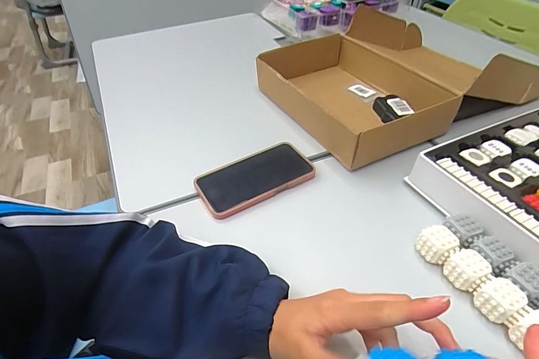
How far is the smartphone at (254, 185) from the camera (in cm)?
47.6
